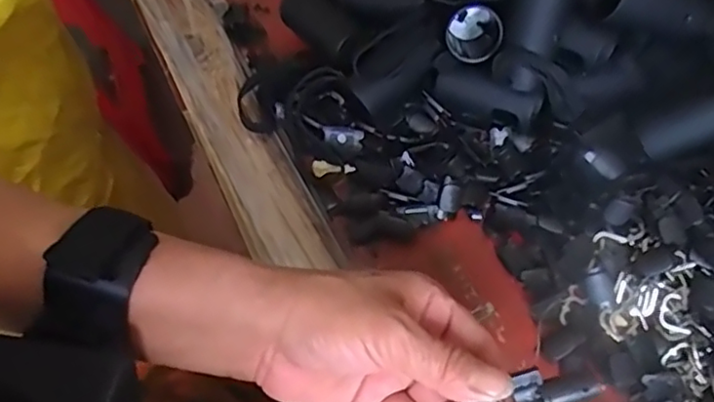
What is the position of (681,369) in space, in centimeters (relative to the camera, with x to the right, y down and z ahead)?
(16.5, 8.5, 31.1)

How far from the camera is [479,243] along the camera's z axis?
1.142 ft

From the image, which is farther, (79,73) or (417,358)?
(79,73)

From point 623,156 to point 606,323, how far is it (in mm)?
95

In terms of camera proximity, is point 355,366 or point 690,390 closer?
point 355,366

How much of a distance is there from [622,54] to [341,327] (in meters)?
0.244

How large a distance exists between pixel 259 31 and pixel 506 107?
17.7 cm

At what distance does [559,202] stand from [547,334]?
0.245ft

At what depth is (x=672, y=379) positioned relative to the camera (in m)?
0.303

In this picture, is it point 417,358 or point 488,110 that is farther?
point 488,110

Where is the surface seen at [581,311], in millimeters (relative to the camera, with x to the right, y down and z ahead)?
(121, 59, 328)

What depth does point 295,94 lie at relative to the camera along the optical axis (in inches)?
14.28

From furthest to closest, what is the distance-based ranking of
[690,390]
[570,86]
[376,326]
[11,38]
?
[11,38]
[570,86]
[690,390]
[376,326]

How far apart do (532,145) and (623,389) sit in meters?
0.143

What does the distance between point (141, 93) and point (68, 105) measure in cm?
86.1

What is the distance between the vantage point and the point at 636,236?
1.087ft

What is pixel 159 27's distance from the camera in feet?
1.326

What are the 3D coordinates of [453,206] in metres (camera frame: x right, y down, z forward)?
(0.056, 0.003, 0.355)

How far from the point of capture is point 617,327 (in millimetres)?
324

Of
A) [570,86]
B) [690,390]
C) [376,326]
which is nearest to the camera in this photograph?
[376,326]

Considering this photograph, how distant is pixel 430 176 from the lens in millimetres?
357

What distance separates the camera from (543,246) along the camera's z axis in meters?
0.341

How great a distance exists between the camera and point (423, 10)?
1.178ft
